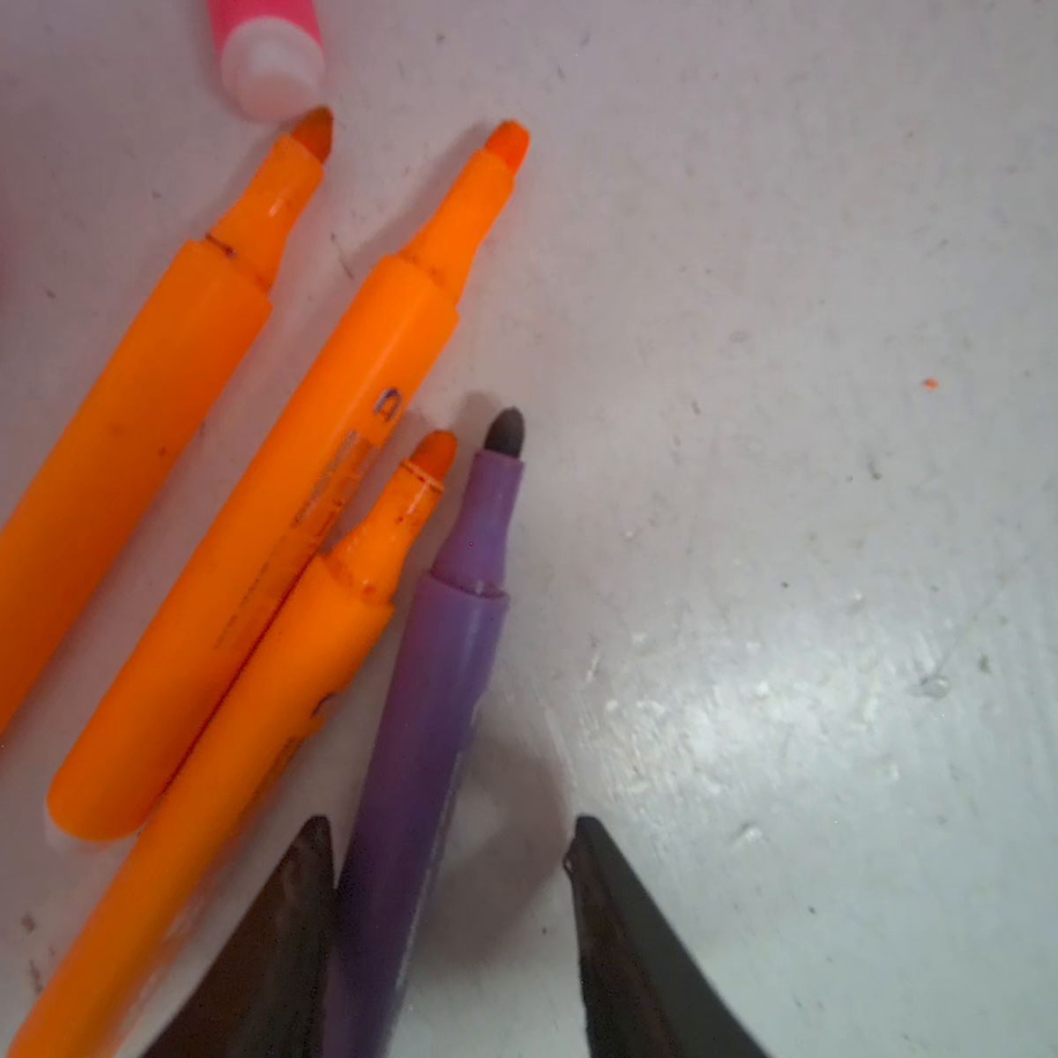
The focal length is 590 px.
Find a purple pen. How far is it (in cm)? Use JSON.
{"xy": [441, 677], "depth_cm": 8.7}
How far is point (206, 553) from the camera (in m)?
0.086
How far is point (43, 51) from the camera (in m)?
0.094
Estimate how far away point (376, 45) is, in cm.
9.3
